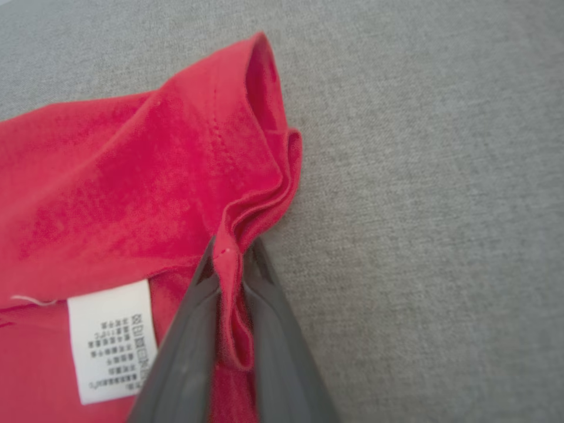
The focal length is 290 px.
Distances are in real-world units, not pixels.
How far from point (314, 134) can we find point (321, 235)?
0.04 metres

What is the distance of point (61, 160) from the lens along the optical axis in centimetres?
11.6

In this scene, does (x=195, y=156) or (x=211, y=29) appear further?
(x=211, y=29)

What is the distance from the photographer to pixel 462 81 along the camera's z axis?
12.0cm

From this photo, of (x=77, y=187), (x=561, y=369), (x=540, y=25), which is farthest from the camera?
(x=540, y=25)

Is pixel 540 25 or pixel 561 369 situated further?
pixel 540 25

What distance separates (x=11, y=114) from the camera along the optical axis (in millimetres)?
141

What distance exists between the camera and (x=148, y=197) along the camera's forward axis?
0.345 feet

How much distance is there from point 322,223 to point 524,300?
0.201 ft

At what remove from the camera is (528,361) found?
0.263 feet

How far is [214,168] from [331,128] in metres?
0.05

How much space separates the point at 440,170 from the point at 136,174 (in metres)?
0.11

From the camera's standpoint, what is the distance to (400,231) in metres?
0.10

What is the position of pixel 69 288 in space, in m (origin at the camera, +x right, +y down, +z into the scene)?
(-0.077, 0.028, 0.093)

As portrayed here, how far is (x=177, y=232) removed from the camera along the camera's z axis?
100 mm

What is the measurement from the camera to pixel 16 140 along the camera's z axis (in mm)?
115

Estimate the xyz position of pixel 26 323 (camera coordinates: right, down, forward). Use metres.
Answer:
(-0.097, 0.042, 0.093)

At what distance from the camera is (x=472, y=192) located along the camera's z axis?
10.1 cm

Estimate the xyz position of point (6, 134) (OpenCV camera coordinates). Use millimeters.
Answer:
(-124, -36, 115)

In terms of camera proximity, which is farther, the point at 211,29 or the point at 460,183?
the point at 211,29

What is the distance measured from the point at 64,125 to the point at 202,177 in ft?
0.24

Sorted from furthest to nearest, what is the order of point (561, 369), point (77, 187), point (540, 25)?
point (540, 25) → point (77, 187) → point (561, 369)

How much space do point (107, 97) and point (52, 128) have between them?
0.03 meters
